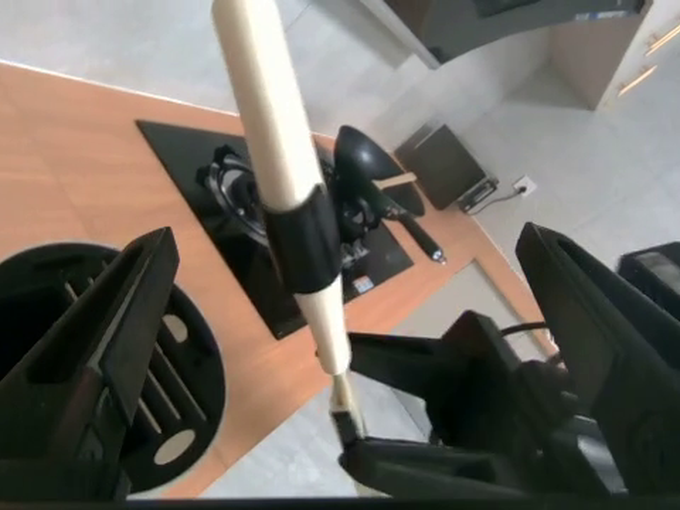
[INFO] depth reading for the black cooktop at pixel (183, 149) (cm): 80
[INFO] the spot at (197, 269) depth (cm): 65
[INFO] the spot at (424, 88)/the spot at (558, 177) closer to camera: spot at (424, 88)
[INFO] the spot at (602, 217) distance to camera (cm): 201
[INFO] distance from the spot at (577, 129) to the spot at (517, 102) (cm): 27
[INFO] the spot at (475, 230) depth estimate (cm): 206
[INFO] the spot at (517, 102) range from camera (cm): 208
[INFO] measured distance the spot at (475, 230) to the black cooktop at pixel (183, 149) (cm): 153
